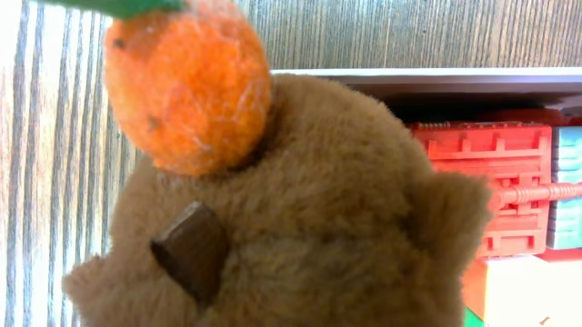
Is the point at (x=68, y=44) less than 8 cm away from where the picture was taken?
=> no
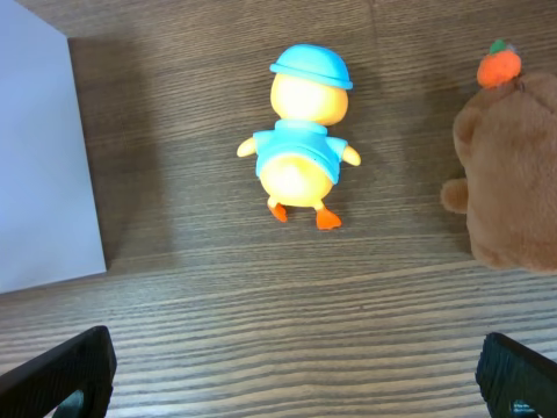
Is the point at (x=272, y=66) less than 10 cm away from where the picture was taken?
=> no
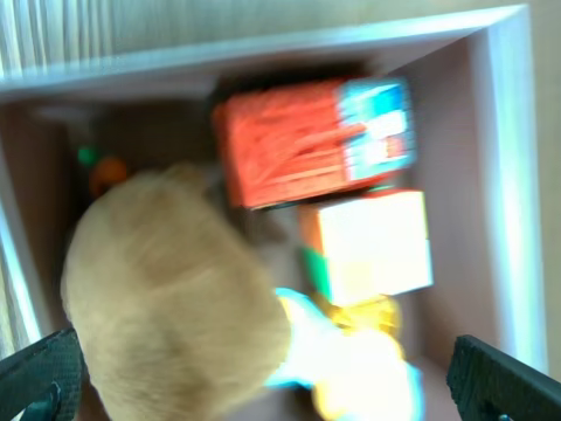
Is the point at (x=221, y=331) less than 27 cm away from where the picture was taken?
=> yes
